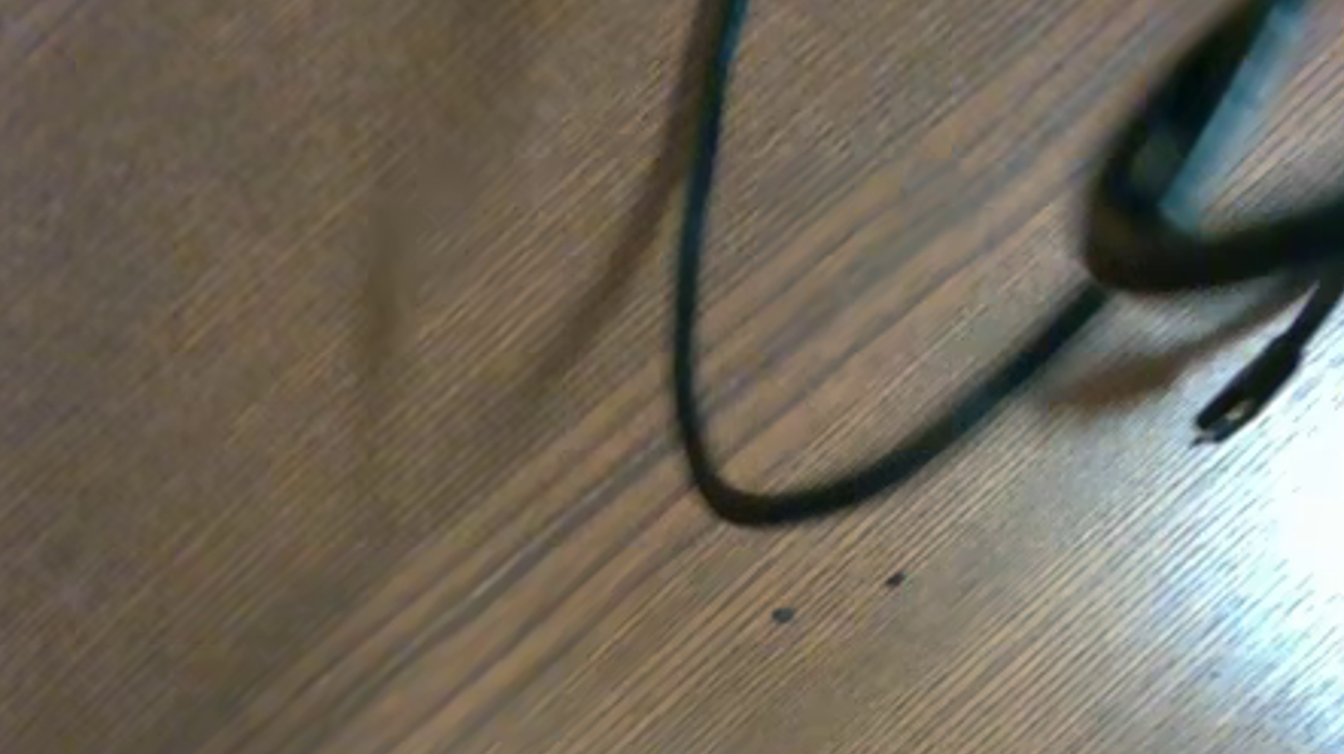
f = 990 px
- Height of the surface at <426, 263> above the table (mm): 0
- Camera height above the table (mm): 218
